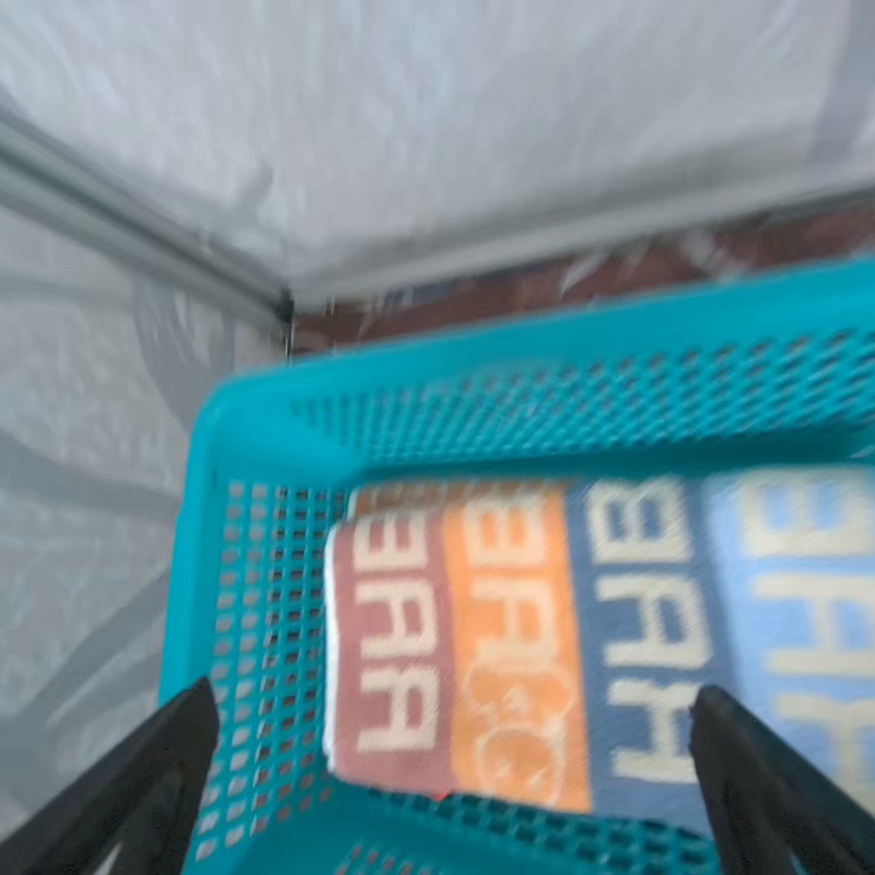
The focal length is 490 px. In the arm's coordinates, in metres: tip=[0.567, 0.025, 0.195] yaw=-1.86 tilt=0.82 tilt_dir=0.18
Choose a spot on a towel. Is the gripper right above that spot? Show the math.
Towel: at (538, 612)
Going straight down, the gripper lands at: (586, 631)
Offset right in the image ≈ -0.021 m
Offset up in the image ≈ 0.007 m
Image right, in the arm's axes = (cos(yaw), sin(yaw)) = (cos(-1.86), sin(-1.86)) = (-0.285, -0.958)
Image up, in the arm's axes = (-sin(yaw), cos(yaw)) = (0.958, -0.285)
Move = offset right · image right + offset up · image up = -0.021 · (-0.285, -0.958) + 0.007 · (0.958, -0.285) = (0.013, 0.018) m
Target = tip + move = (0.567, 0.025) + (0.013, 0.018) = (0.580, 0.043) m
Distance to move = √(0.013² + 0.018²) = 0.022 m
Lined up (within 0.02 m)? 0.022 ≥ 0.02, so no
